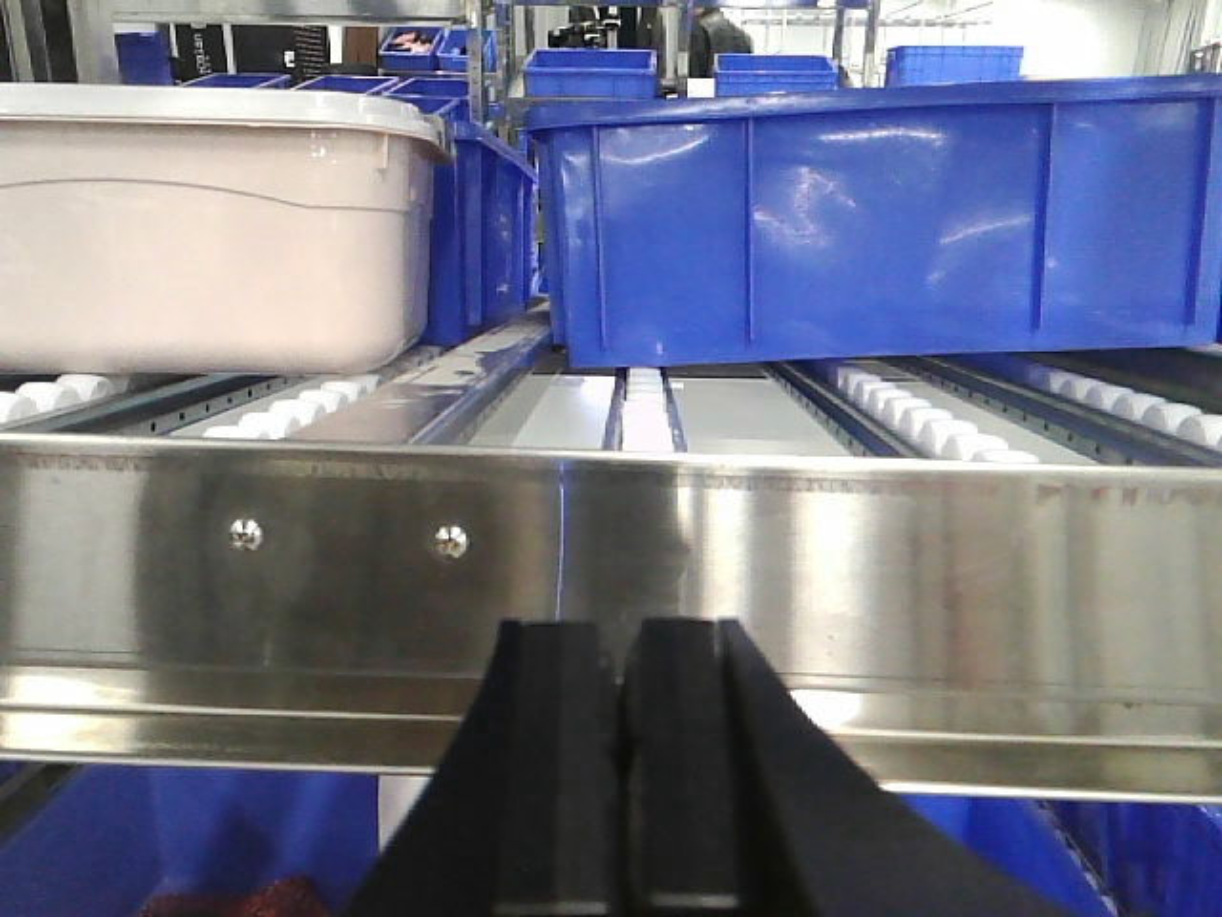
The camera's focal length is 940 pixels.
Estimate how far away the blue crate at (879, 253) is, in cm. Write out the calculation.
Real size ≈ 17.0 cm
Edges: (873, 90), (883, 353)
Size in pixels = sqrt((883 - 873)^2 + (353 - 90)^2) = 263 px
Distance = focal length * real size / size in pixels = 940 * 17.0 / 263 = 60.8 cm
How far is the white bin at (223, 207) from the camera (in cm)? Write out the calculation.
Real size ≈ 14.9 cm
Edges: (223, 90), (223, 369)
Size in pixels = 369 - 90 = 279 px
Distance = focal length * real size / size in pixels = 940 * 14.9 / 279 = 50.2 cm
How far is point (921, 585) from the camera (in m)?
0.252
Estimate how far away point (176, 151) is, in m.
0.486
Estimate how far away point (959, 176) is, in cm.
60.9
